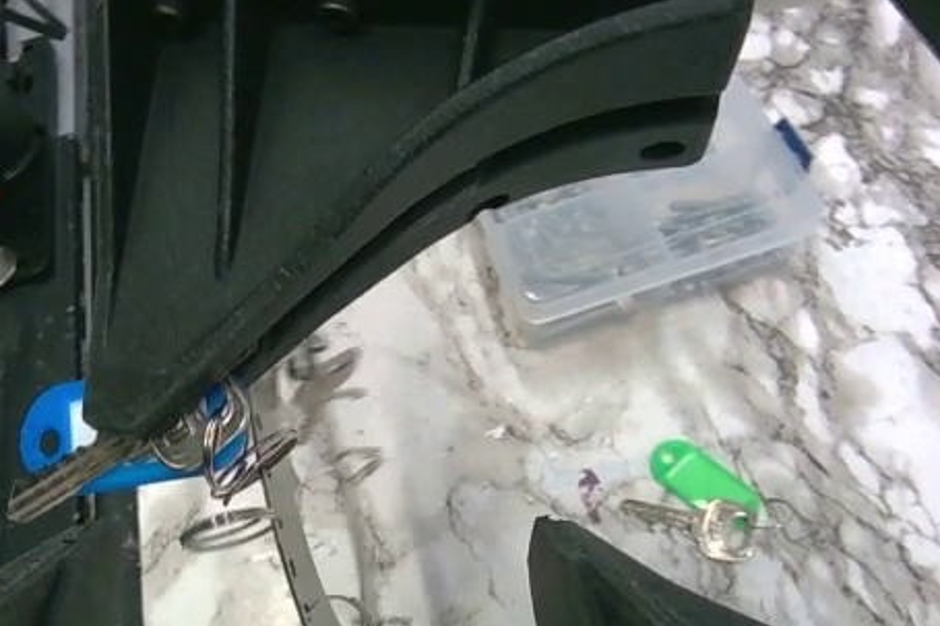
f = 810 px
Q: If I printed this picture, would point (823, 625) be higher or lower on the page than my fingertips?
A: In the picture, point (823, 625) appears lower than the fingertips.
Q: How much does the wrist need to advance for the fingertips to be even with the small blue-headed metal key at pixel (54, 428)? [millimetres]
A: The small blue-headed metal key at pixel (54, 428) is 21 mm ahead.
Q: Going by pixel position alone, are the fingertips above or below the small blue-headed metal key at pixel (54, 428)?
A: In the photo, the fingertips are below the small blue-headed metal key at pixel (54, 428).
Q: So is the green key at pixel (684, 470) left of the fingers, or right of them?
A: It's right for the green key at pixel (684, 470).
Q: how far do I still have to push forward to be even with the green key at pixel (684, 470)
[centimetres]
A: Still 13 cm.
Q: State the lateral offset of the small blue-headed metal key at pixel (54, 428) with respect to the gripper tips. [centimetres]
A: It comes to 5 cm to the left.
